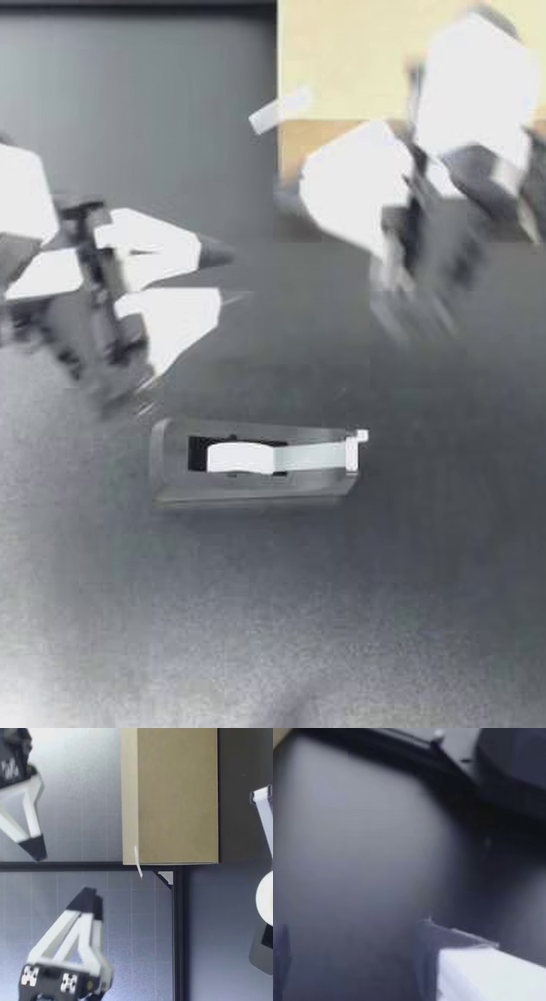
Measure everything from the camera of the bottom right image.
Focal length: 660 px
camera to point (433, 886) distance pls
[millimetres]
486 mm, roughly.
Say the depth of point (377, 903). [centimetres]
45.9 cm.
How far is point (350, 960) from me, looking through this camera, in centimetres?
Depth: 41.3 cm.
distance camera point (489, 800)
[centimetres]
It's about 56.5 cm away.
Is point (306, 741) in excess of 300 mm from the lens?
yes
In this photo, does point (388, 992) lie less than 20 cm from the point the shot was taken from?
no
